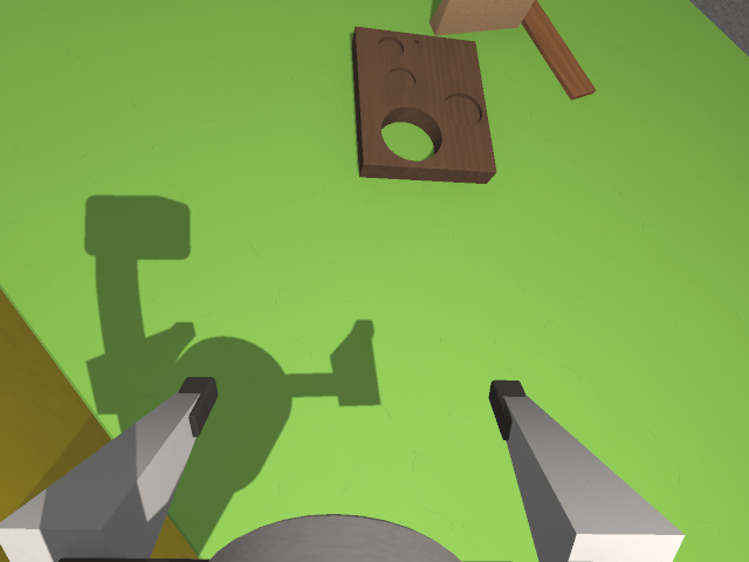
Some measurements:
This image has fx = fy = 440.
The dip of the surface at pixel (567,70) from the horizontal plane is 0°.
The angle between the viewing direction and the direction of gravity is 21°.
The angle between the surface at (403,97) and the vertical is 90°.
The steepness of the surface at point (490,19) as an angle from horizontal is 90°.
